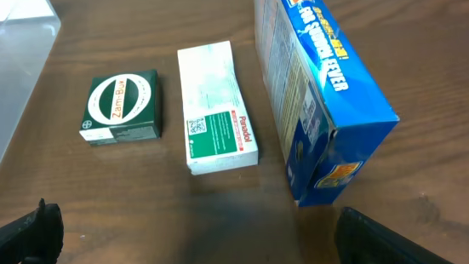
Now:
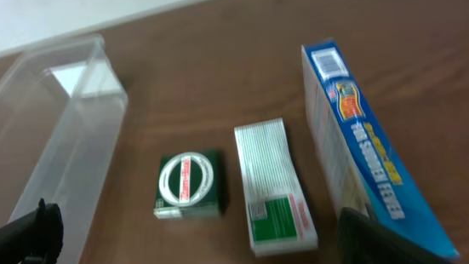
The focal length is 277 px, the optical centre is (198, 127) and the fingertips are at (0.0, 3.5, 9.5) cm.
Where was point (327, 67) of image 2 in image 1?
out of view
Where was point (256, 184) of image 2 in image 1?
[197, 100]
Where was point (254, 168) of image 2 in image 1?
[195, 85]
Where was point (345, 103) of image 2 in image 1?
out of view
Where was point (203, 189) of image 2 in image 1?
[138, 106]
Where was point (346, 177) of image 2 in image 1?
[290, 70]
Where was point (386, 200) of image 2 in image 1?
[330, 74]
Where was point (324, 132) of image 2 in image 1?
[271, 38]
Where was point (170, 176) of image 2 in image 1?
[102, 96]
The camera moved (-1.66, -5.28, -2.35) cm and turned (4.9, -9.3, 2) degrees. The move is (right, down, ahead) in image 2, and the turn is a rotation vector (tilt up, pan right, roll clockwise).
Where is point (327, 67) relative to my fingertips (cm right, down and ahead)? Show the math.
In image 1: out of view, so can't triangulate
Depth by eye ≈ 20.4 cm
Right of the camera = (x - centre x) · depth / focal length = (327 - 198) · 20.4 / 277 = 9.5 cm
Down from the camera = (y - centre y) · depth / focal length = (67 - 127) · 20.4 / 277 = -4.4 cm
Offset = (right, down, depth) - fingertips = (9.5, -4.4, 20.4) - (0.0, 3.5, 9.5) = (9.5, -7.9, 10.9) cm
Between the fingers? no
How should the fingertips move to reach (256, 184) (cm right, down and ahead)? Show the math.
In image 1: (197, 100)
Lens distortion: small
Without the rotation = (197, 100) rotated by (-4.9, 9.3, -2) degrees = (242, 123)
Disparity in y = 123 - 184 = -61 px
Pixels from centre = 123 - 127 = -4 px
Depth = (focal length · move down - pixels from centre · move ahead) / disparity = (277 · (-5.28) - (-4) · (-2.35)) / (-61) = (-1462.56 - 9.4) / (-61) = -1471.96 / (-61) = 24.1 cm
Right of the camera = (x - centre x) · depth / focal length = (256 - 198) · 24.1 / 277 = 5.0 cm
Down from the camera = (y - centre y) · depth / focal length = (184 - 127) · 24.1 / 277 = 5.0 cm
Offset = (right, down, depth) - fingertips = (5.0, 5.0, 24.1) - (0.0, 3.5, 9.5) = (5.0, 1.5, 14.6) cm
Between the fingers? no
